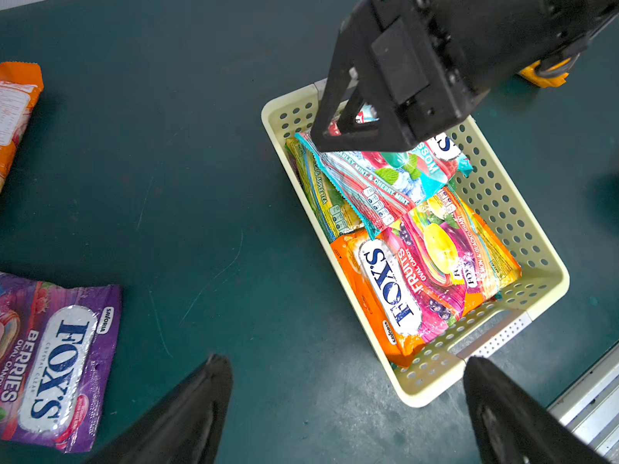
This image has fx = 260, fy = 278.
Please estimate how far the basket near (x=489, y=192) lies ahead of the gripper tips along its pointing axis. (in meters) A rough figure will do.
Estimated 0.22 m.
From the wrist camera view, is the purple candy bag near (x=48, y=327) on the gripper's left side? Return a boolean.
true
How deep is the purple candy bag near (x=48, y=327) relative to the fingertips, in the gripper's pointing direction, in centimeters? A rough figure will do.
Roughly 10 cm.
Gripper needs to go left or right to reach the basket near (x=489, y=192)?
right
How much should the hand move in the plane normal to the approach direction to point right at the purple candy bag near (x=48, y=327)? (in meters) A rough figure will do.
It's 0.27 m to the left and 0.09 m down.
